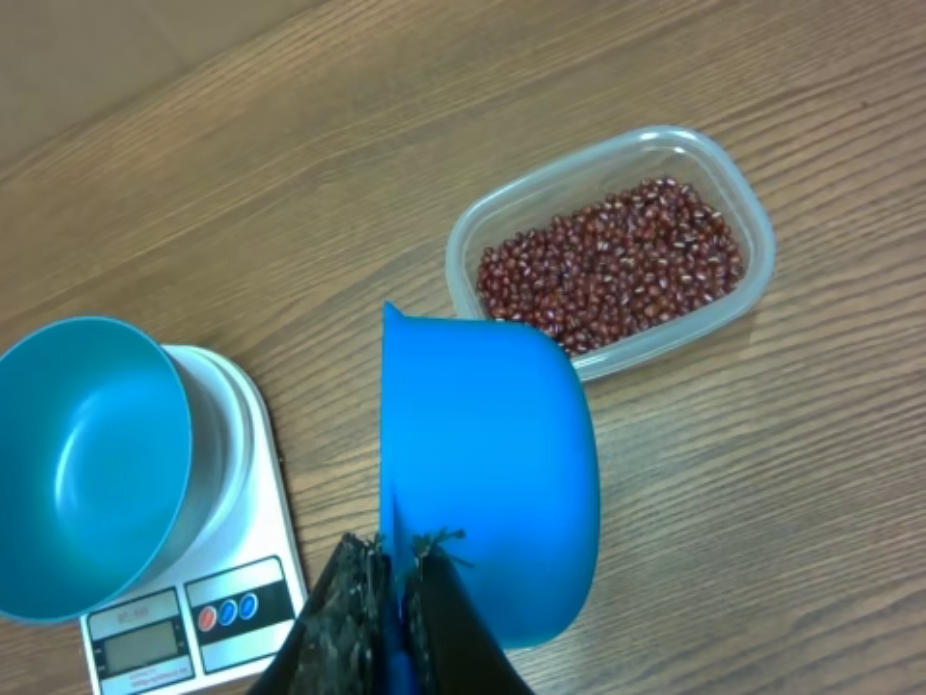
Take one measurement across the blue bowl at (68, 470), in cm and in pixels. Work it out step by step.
Real span ~ 16.6 cm
Edges: (50, 619), (84, 318)
Span in pixels = sqrt((84 - 50)**2 + (619 - 318)**2) = 303 px
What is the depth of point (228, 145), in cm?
51.2
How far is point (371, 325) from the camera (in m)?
0.433
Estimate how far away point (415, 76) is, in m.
0.482
